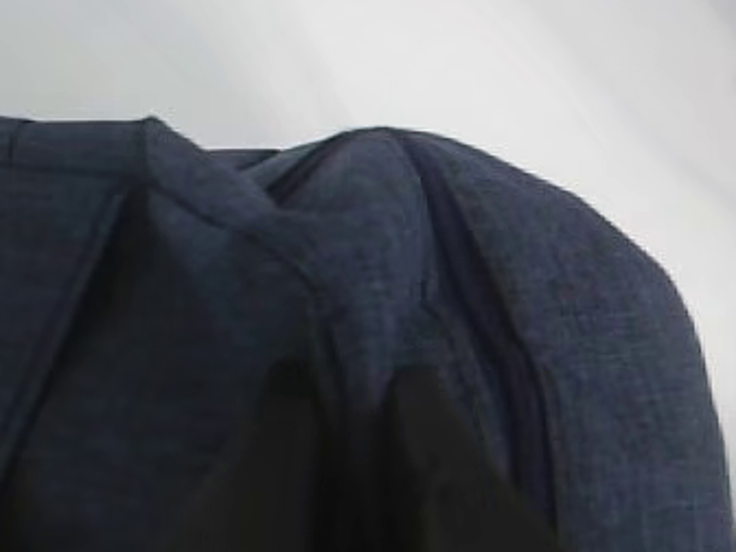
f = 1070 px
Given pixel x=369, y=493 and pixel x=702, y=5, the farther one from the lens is pixel x=702, y=5.
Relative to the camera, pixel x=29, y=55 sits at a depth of 0.349 meters.
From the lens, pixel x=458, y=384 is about 0.130 meters away.
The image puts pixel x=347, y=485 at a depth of 0.109 meters.
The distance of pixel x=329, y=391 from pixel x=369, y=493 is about 0.013 meters.
